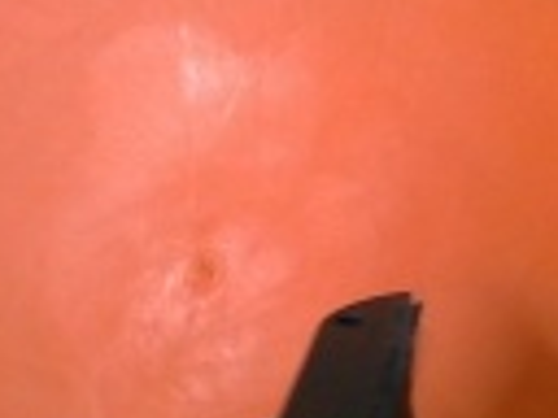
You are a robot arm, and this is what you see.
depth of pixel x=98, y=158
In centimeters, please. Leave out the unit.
15.3
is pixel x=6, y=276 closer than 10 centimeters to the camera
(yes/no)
No.
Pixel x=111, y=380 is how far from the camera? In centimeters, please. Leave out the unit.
14.0
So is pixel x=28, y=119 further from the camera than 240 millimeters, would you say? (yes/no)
No.
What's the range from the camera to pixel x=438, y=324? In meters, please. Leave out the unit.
0.109
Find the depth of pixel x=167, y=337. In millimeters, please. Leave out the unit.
133
